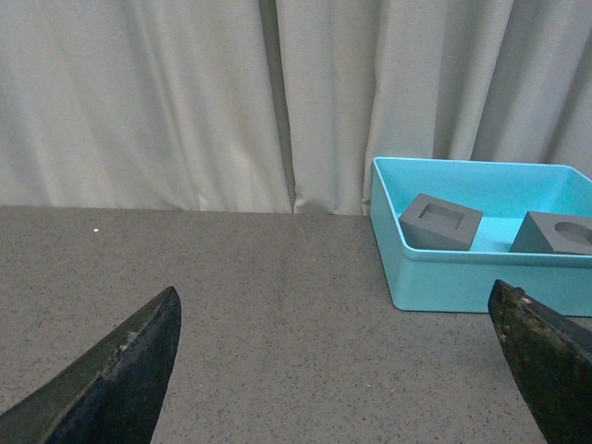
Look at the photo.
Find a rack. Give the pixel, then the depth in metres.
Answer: I don't see a rack.
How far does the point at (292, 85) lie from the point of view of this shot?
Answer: It's roughly 0.501 m from the lens.
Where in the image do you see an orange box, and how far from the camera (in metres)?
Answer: I'd need a view that shows the orange box, and this one doesn't.
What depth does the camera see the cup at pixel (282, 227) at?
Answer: I can't see the cup here.
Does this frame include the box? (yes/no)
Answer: yes
